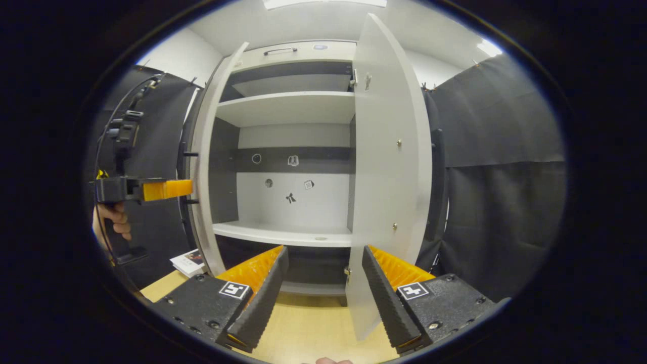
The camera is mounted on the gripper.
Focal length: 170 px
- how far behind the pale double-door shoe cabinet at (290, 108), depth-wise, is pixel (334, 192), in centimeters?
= 18.3
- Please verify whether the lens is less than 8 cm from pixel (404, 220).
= no
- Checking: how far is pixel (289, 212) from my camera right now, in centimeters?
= 66.0
